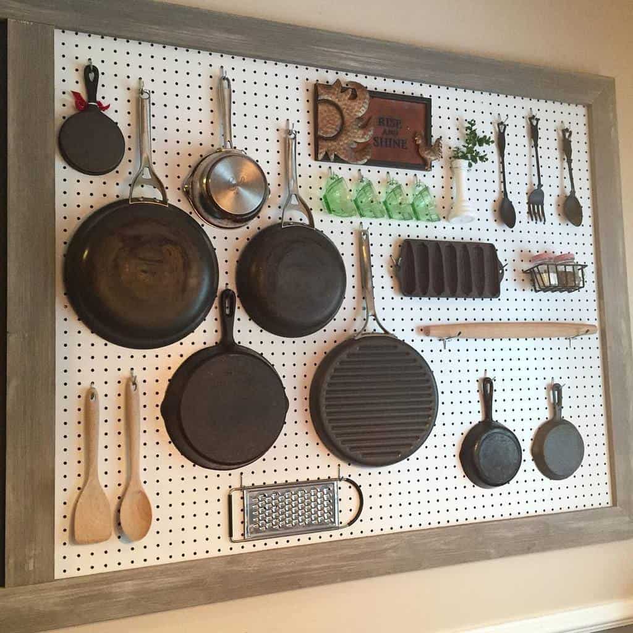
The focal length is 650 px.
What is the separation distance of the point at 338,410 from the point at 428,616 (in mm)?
548

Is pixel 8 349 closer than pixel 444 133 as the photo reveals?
Yes

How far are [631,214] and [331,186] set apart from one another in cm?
92

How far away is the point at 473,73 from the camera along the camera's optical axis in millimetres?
1655

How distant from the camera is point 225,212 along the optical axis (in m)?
1.36

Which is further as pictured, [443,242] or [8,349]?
[443,242]

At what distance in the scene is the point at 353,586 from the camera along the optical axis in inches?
57.5

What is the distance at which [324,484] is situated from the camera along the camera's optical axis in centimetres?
142

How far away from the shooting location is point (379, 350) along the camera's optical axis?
1480 mm

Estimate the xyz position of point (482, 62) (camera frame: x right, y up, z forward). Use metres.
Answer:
(0.42, 0.65, 1.66)

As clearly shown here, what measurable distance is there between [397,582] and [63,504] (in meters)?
0.76

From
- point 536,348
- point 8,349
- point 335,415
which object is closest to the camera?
point 8,349

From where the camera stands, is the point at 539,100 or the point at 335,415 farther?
the point at 539,100

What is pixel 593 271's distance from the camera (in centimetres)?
177

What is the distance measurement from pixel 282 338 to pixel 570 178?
93cm

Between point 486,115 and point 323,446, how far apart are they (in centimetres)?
94

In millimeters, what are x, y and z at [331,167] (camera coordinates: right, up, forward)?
(35, 346, 1513)

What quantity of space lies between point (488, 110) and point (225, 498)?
116 cm

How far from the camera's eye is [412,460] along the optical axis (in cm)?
152

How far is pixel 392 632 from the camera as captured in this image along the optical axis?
1.49 metres

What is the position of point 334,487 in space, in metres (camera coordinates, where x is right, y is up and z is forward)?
(0.04, -0.38, 1.43)

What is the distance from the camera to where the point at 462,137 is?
1.65 meters

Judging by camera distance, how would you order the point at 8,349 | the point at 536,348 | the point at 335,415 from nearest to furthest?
1. the point at 8,349
2. the point at 335,415
3. the point at 536,348
